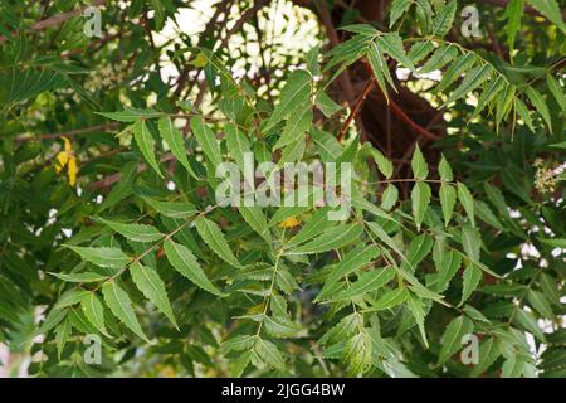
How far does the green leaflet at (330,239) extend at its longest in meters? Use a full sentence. The longest measurement of the green leaflet at (330,239) is around 0.060 m.
